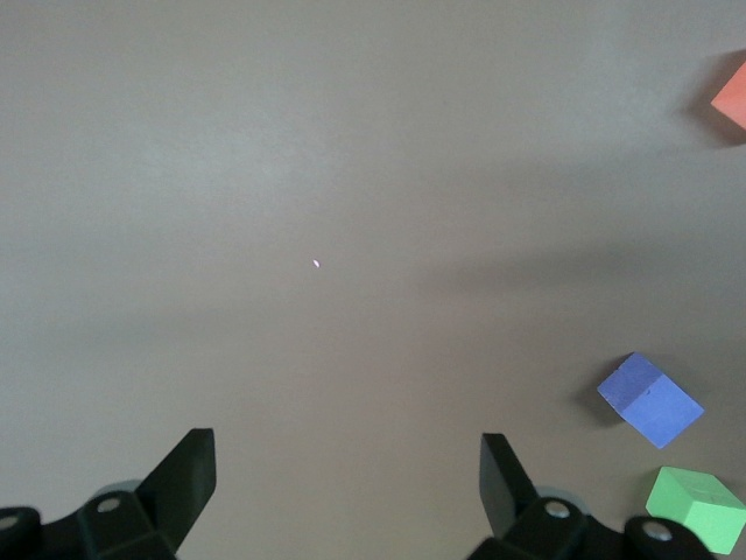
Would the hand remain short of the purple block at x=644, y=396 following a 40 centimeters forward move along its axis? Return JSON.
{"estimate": false}
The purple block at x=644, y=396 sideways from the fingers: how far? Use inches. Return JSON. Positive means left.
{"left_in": -10.9}
